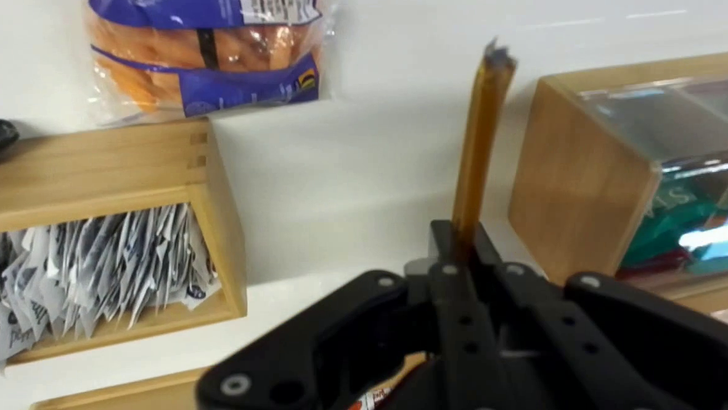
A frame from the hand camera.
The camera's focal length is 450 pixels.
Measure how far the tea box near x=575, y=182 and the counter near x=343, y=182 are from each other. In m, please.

Around 0.130 m.

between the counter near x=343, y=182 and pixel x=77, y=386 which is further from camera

Pixel x=77, y=386.

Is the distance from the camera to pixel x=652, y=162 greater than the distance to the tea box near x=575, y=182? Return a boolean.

False

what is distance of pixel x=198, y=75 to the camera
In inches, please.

Around 7.4 in.

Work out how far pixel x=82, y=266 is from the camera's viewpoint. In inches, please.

Around 7.7 in.

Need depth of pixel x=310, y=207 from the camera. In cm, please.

Around 28.1 cm.

